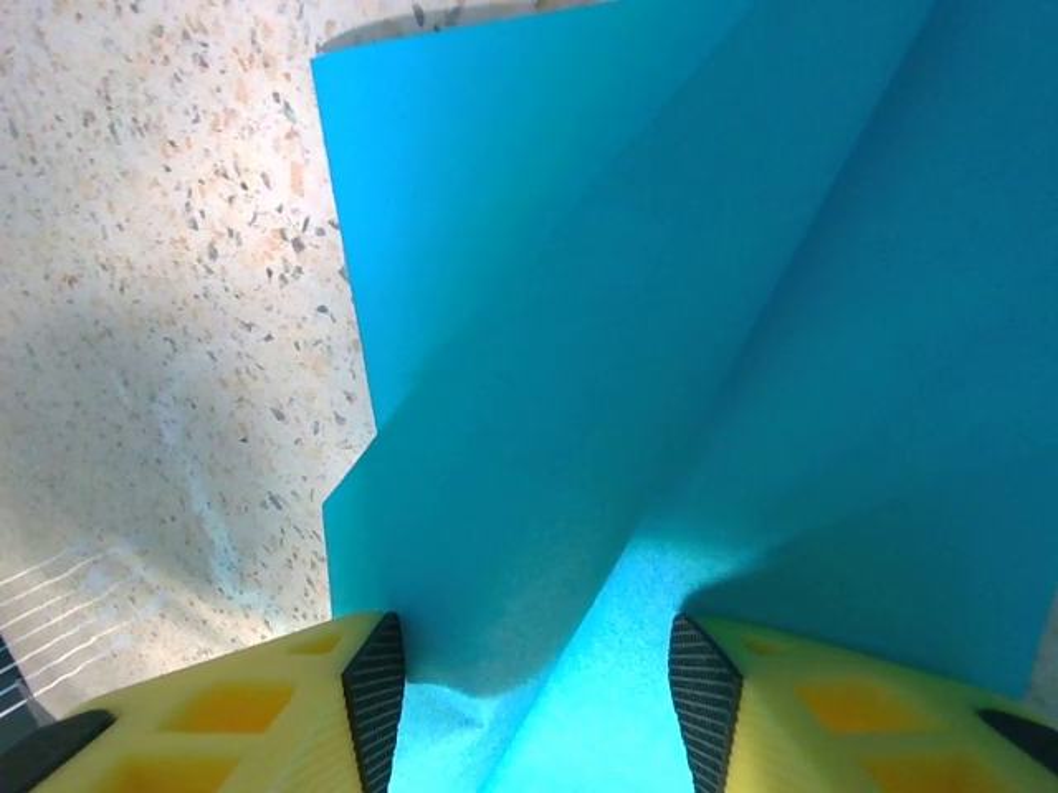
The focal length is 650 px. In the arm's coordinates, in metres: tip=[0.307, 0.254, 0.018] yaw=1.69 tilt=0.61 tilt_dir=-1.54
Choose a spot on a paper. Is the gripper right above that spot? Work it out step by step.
Paper: pixel (703, 271)
Where the gripper would land: (575, 606)
Error right in the image ≈ 0.015 m
Error up in the image ≈ 0.054 m
Image right, in the arm's axes = (cos(yaw), sin(yaw)) = (cos(1.69), sin(1.69)) = (-0.119, 0.993)
Image up, in the arm's axes = (-sin(yaw), cos(yaw)) = (-0.993, -0.119)
Move = error right × image right + error up × image up = 0.015 × (-0.119, 0.993) + 0.054 × (-0.993, -0.119) = (-0.055, 0.008) m
Goal = tip + move = (0.307, 0.254) + (-0.055, 0.008) = (0.252, 0.262) m
Length of the move = √((-0.055)² + 0.008²) = 0.056 m
Lined up (within 0.02 m)? 0.056 ≥ 0.02, so no
